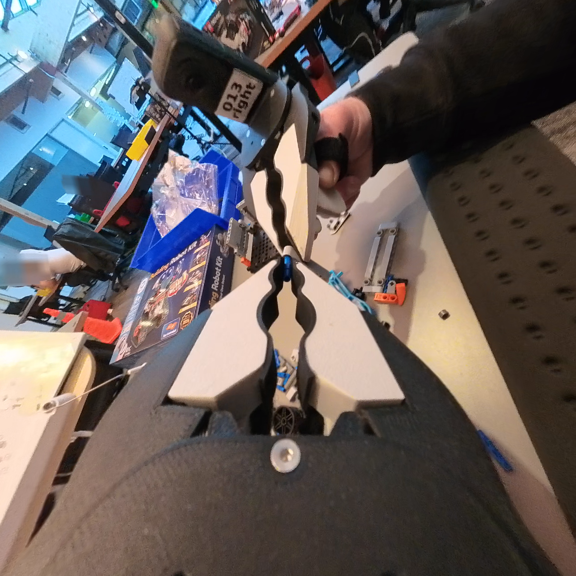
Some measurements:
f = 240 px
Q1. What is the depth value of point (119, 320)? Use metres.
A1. Roughly 2.990 m.

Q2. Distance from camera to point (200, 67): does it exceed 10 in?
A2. No

